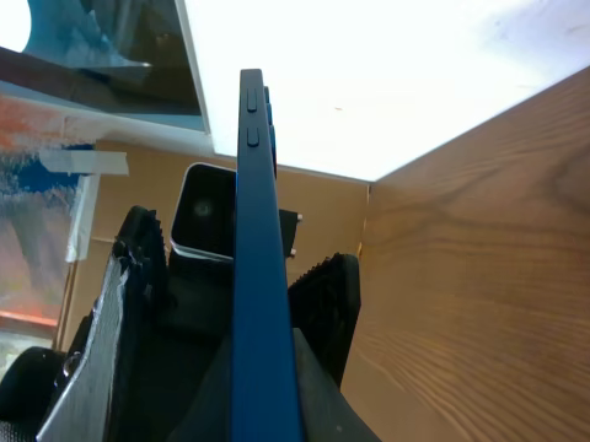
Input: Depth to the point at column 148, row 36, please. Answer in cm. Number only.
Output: 61.6
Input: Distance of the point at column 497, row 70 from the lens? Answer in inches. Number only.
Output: 15.6
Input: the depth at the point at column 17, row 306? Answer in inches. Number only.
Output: 30.9
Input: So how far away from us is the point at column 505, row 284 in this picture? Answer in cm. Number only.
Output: 41.0
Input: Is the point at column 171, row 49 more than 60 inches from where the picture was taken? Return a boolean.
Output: false
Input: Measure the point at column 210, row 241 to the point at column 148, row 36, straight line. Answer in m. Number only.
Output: 0.571
